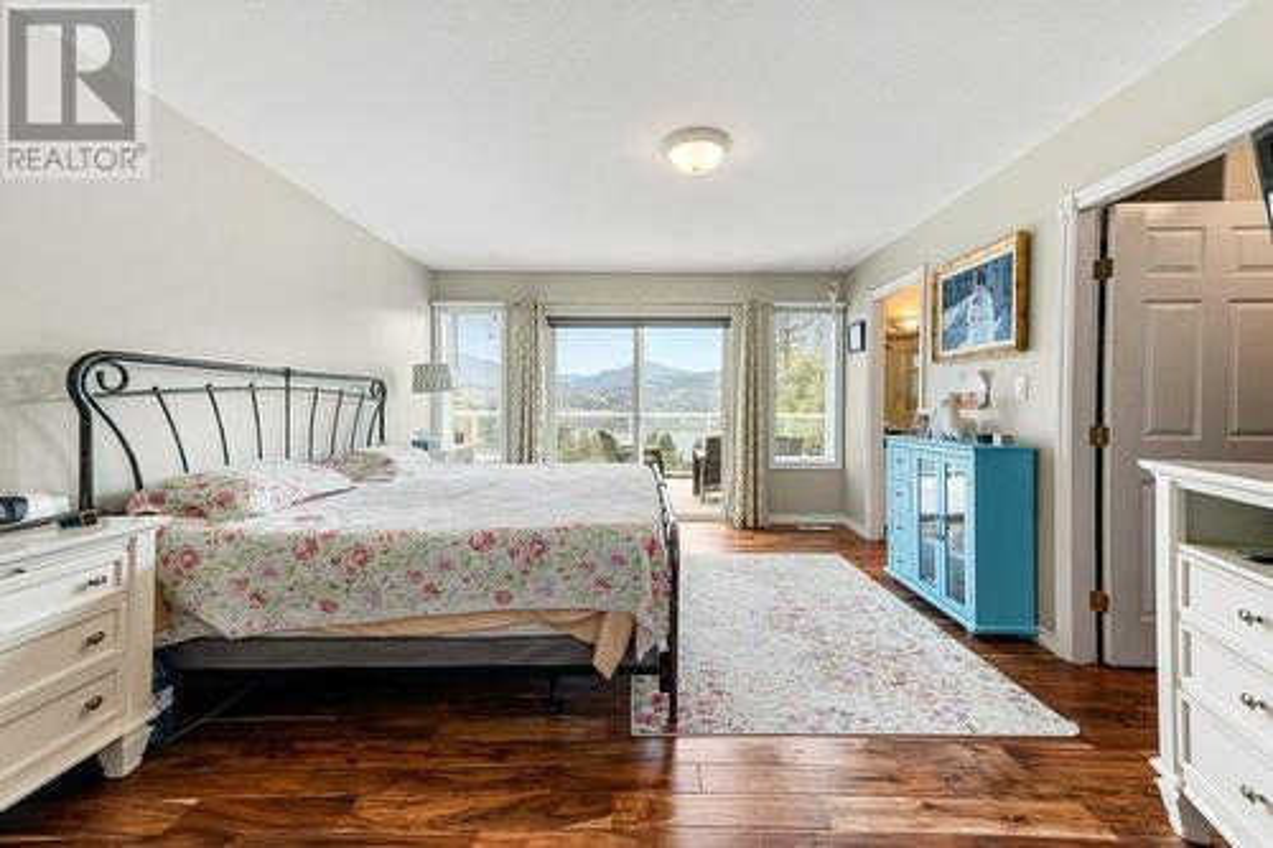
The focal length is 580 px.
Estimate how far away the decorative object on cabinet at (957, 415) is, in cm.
358.3
